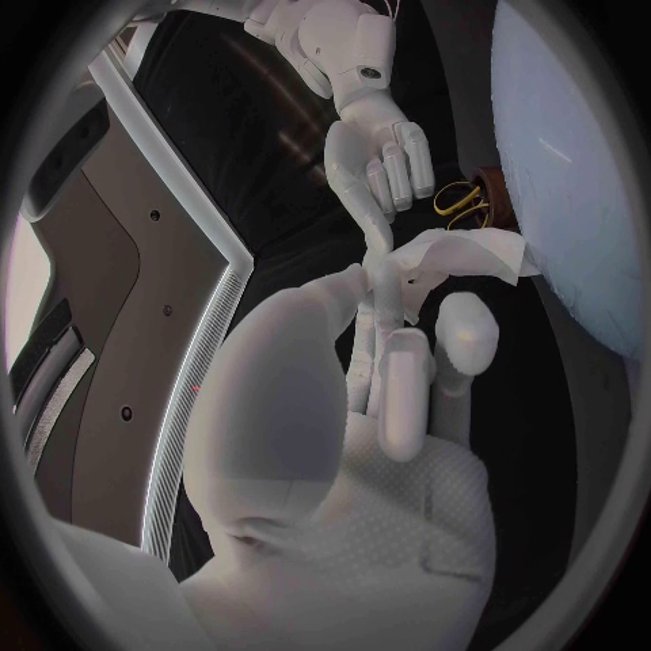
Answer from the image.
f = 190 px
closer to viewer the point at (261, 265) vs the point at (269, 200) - The point at (269, 200).
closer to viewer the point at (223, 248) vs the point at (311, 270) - The point at (311, 270).
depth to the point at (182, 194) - 98.2 centimeters.
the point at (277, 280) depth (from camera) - 117.7 centimeters.
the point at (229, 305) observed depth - 132.2 centimeters.
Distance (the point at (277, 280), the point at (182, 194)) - 93.4 centimeters.
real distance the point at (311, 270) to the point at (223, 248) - 84.5 centimeters.
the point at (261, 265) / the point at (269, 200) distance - 46.1 centimeters.
